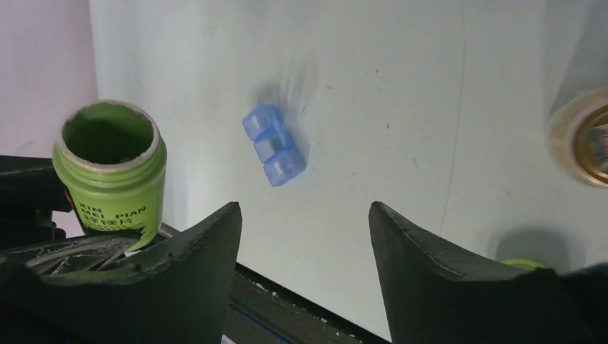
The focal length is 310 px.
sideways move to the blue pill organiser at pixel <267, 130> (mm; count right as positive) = -42
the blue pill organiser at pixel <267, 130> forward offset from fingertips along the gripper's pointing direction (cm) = 16.4
